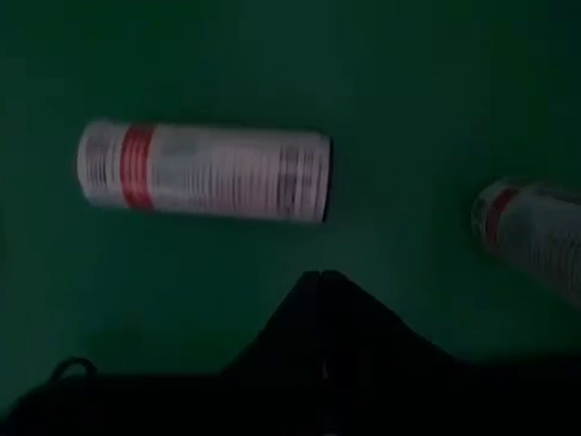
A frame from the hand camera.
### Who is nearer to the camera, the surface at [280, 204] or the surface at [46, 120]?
The surface at [280, 204].

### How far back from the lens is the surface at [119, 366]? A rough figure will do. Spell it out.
Thirty-one centimetres.

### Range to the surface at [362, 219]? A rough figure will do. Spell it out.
Twenty-nine centimetres.

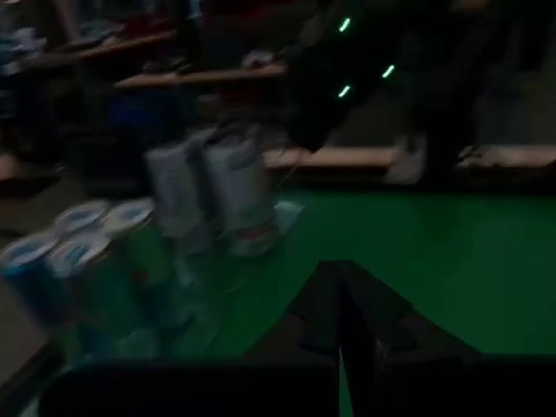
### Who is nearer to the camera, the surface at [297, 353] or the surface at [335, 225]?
The surface at [297, 353].

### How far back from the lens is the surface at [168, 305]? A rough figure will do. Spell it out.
Thirty-nine centimetres.

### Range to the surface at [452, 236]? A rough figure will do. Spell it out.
Forty-six centimetres.

